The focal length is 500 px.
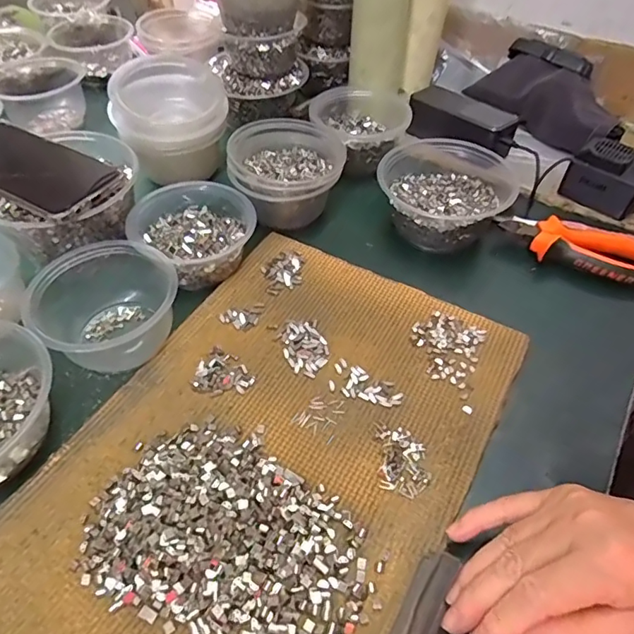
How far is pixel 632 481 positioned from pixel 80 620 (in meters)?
0.442

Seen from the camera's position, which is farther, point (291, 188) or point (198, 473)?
point (291, 188)

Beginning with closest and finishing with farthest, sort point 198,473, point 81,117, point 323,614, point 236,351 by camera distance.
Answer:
point 323,614
point 198,473
point 236,351
point 81,117

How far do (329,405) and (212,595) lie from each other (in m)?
0.151

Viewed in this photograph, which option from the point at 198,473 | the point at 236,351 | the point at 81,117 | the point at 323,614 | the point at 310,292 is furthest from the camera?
the point at 81,117

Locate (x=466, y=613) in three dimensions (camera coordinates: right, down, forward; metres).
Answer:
(0.081, 0.161, 0.273)

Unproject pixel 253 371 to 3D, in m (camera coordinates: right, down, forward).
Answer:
(-0.052, 0.044, 0.411)

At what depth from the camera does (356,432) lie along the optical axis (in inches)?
14.78

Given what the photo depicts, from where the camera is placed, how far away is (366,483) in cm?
34.9

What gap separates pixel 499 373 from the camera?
410mm

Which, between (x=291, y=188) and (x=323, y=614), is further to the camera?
(x=291, y=188)

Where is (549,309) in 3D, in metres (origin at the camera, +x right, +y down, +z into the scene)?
(0.221, -0.007, 0.478)

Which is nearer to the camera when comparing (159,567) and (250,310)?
(159,567)

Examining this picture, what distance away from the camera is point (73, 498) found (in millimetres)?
344

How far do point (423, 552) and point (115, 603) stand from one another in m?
0.189

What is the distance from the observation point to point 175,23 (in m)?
0.779

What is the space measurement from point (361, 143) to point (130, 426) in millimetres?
378

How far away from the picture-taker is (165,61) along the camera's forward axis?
21.13 inches

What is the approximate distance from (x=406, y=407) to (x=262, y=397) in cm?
11.2

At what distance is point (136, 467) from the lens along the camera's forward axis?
1.172 ft

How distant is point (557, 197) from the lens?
567 mm

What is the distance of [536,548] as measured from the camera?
267mm

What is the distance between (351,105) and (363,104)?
0.74 inches
